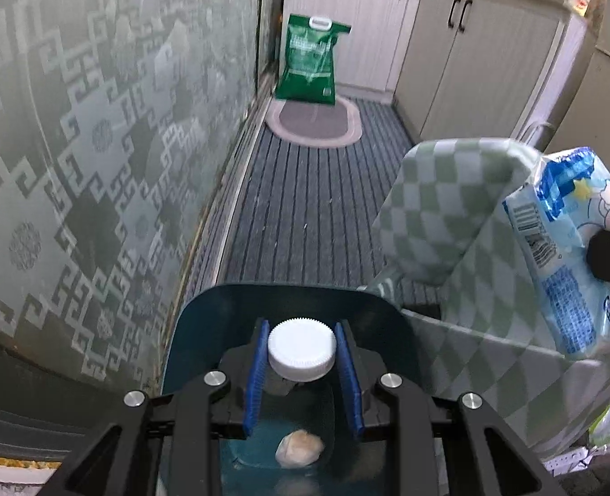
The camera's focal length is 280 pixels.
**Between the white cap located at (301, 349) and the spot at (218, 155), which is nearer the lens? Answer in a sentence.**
For the spot at (218, 155) versus the white cap located at (301, 349), closer to the camera is the white cap located at (301, 349).

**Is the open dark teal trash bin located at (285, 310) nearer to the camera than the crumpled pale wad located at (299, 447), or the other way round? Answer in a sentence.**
When the crumpled pale wad located at (299, 447) and the open dark teal trash bin located at (285, 310) are compared by distance to the camera, the closer is the open dark teal trash bin.

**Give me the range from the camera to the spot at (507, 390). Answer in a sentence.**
From the viewpoint of this photo, the spot at (507, 390) is 12.5 cm away.

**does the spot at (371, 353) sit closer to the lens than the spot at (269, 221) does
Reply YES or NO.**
YES

